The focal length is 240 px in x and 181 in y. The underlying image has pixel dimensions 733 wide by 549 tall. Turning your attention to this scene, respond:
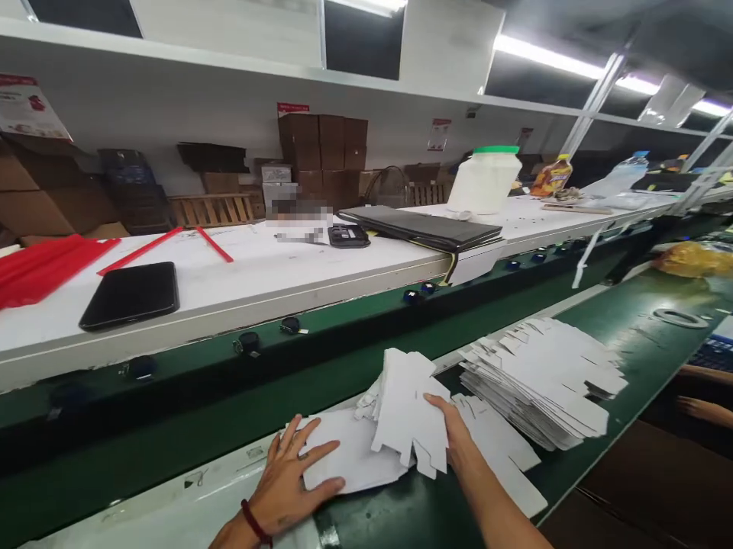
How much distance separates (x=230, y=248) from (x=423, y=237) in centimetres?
33.7

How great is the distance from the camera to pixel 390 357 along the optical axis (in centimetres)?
52.7

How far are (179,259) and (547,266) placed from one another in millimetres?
1683

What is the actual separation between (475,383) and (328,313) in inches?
19.64

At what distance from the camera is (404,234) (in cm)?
45.4

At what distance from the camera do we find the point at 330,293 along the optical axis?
95.2cm

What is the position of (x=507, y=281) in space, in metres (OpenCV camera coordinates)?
(0.649, 0.045, 1.225)

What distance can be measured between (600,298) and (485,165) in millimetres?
1023

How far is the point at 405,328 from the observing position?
849 millimetres

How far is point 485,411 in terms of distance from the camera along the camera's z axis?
1.861ft

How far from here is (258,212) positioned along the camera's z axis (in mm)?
3207

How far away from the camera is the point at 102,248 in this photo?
0.380 meters

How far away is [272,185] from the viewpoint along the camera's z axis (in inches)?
121.36

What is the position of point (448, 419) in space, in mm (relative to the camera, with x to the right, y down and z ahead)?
(141, 337, 441)

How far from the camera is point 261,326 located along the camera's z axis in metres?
0.750

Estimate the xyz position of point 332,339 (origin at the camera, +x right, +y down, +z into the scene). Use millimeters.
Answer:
(-113, 277, 766)
